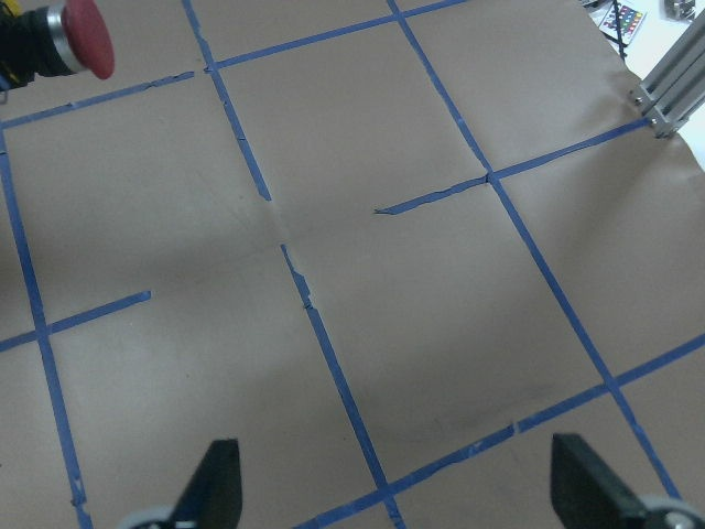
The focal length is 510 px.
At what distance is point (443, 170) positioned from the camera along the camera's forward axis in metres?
0.563

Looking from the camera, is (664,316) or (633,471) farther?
(664,316)

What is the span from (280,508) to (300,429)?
6.6 cm

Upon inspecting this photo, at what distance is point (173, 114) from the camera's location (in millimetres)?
567

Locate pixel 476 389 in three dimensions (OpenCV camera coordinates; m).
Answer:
(0.114, 0.117, 0.480)

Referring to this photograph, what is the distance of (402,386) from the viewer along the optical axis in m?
0.477

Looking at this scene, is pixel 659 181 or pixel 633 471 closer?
pixel 633 471

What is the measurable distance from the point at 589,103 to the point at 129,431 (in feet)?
1.992

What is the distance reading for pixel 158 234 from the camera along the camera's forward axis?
1.691 feet

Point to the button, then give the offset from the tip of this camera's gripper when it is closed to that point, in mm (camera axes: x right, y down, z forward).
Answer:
(79,40), offset (-135, -158, 68)

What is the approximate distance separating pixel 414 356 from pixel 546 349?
0.130 m

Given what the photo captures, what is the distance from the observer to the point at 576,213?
1.820 ft

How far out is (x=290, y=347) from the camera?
0.483 metres

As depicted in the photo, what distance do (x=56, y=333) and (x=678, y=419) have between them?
1.929 feet

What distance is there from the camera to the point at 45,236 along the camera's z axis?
508mm

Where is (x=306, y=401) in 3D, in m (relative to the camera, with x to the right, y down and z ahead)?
(-0.044, 0.125, 0.467)

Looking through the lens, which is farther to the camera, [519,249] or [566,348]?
[519,249]

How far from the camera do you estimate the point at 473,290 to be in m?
0.515
